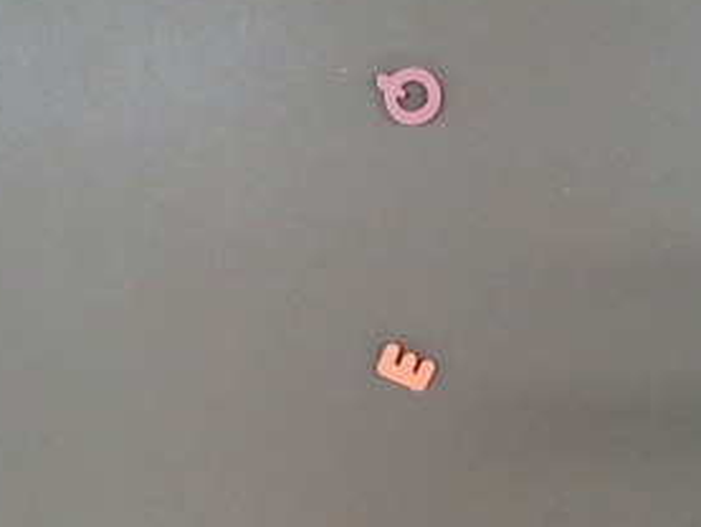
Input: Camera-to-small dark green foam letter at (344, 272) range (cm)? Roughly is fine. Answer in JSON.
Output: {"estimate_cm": null}
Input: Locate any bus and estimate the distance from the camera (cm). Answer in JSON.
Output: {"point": null, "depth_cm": null}
Input: Give the pixel coordinates of a pink letter. Answer in JSON.
Output: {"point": [416, 97]}
Input: Can you tell how far the orange letter is from the camera (cm)? Roughly is fine. Answer in JSON.
Output: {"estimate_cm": 59}
